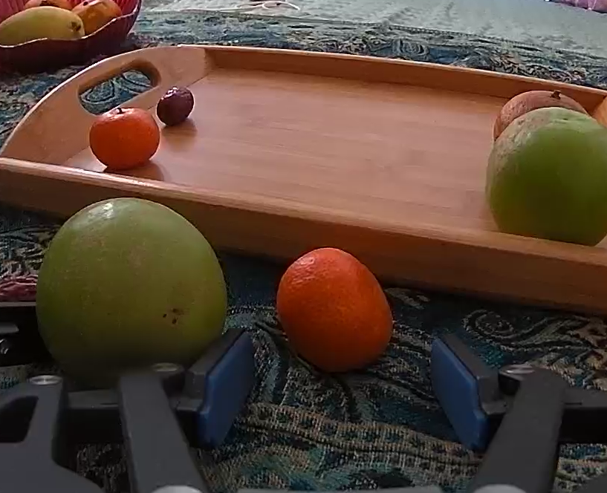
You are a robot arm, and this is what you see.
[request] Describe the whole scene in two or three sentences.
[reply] A two-fingered gripper with blue pads reaches toward an orange citrus fruit on a patterned cloth, with a large green fruit beside it. Behind them is a wooden tray holding another orange fruit, a small dark purple fruit and more round fruit at the right. A reddish bowl of fruit sits in the upper left corner.
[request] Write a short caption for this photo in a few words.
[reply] Gripper reaching for an orange fruit
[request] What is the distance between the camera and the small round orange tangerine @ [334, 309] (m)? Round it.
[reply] 0.15 meters
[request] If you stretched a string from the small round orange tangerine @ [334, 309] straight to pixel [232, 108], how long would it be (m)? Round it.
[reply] 0.24 meters
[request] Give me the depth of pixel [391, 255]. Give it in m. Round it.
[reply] 0.19 meters
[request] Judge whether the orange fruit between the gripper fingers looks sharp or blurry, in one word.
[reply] Sharp
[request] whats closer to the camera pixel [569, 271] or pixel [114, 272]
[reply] pixel [114, 272]
